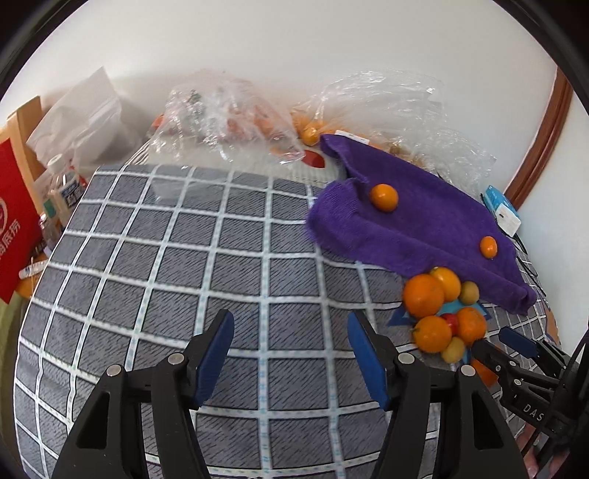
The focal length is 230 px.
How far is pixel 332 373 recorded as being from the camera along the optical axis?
0.424 ft

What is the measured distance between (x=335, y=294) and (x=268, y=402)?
3.71 inches

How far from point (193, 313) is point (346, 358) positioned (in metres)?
0.106

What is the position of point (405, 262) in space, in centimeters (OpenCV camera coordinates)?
(10.4, 0.6, 18.8)

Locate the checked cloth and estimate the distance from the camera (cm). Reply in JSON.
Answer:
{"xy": [165, 258], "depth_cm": 15.6}

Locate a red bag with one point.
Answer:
(14, 220)

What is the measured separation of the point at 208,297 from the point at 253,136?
0.196 metres

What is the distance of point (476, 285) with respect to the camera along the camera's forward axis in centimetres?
19.5

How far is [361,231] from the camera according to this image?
176 mm

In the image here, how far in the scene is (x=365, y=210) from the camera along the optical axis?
24.3cm

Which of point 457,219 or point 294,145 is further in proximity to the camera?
point 457,219

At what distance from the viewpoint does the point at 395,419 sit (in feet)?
0.152

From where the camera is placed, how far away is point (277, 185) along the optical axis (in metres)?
0.232

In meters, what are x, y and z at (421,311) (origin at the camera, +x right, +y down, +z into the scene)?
(0.106, 0.045, 0.160)

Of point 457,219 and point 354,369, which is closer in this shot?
point 354,369

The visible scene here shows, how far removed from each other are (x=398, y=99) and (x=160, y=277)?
453 mm

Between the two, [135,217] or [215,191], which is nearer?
[135,217]

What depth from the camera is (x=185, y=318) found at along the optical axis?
133 millimetres

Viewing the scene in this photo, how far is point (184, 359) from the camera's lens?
7.0 cm
